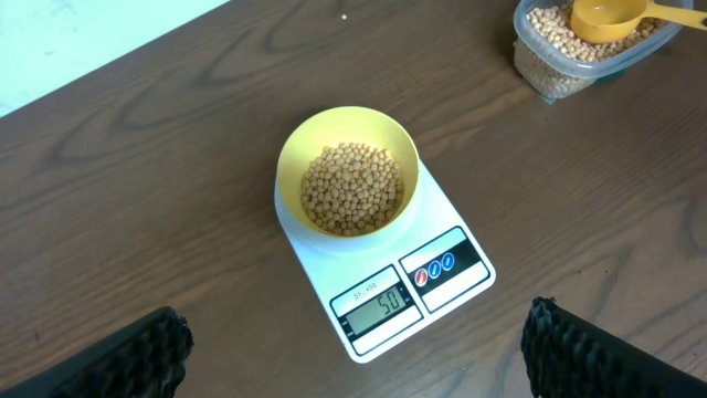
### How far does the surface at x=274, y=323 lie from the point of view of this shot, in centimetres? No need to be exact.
34

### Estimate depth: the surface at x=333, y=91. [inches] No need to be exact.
17

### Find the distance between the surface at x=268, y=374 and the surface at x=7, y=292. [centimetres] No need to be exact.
29

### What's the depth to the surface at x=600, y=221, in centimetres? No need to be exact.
35

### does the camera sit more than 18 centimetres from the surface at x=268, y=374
yes

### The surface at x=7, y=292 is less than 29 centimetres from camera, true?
no

